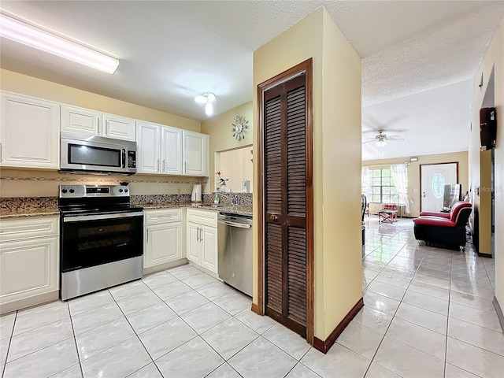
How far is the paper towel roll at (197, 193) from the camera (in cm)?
404.3
